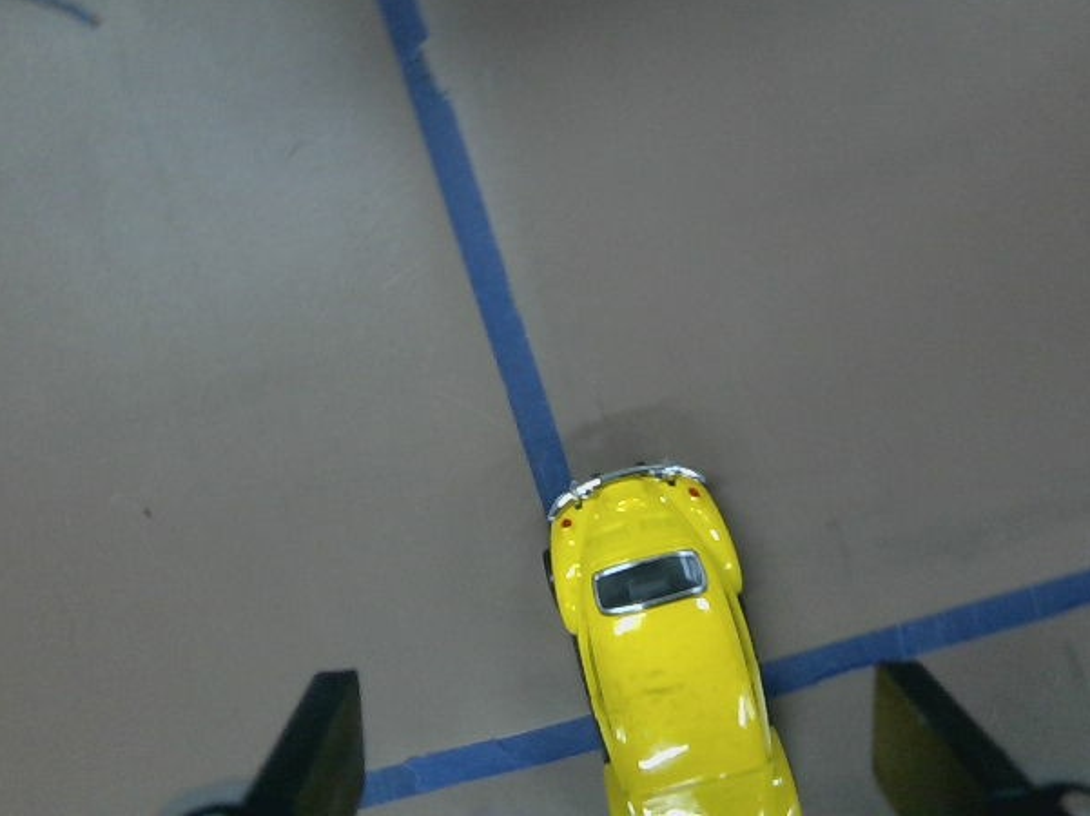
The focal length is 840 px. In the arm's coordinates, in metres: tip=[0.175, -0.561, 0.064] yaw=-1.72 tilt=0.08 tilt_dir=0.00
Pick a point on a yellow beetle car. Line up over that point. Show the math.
Yellow beetle car: at (644, 575)
Where the gripper would land: (602, 618)
Gap right in the picture ≈ 0.011 m
Gap up in the picture ≈ 0.010 m
Picture right, in the arm's axes = (cos(yaw), sin(yaw)) = (cos(-1.72), sin(-1.72)) = (-0.149, -0.989)
Picture up, in the arm's axes = (-sin(yaw), cos(yaw)) = (0.989, -0.149)
Move = gap right · picture right + gap up · picture up = 0.011 · (-0.149, -0.989) + 0.010 · (0.989, -0.149) = (0.008, -0.012) m
New position = tip + move = (0.175, -0.561) + (0.008, -0.012) = (0.183, -0.573) m
Length of the move = √(0.008² + (-0.012)²) = 0.014 m
Already lined up (within 0.02 m)? 0.014 < 0.02, so yes
